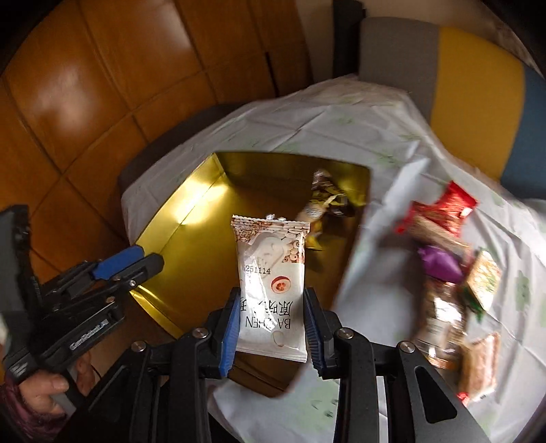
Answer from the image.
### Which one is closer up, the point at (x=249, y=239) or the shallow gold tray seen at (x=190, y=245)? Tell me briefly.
The point at (x=249, y=239) is the nearer one.

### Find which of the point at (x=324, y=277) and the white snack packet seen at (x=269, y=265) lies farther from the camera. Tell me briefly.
It would be the point at (x=324, y=277).

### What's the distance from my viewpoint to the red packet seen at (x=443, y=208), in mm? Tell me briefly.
That's 213 millimeters.

